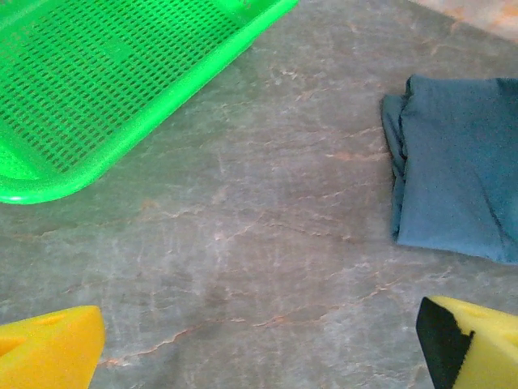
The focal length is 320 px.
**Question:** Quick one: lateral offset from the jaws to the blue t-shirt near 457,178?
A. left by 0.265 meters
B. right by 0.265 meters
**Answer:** B.

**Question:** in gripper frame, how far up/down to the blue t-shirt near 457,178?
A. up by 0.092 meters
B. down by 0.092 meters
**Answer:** B.

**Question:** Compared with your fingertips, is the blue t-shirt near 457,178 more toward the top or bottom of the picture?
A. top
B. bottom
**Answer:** A.

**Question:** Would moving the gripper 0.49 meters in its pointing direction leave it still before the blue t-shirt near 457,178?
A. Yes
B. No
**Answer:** B.

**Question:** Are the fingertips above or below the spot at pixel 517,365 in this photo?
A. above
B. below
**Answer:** A.

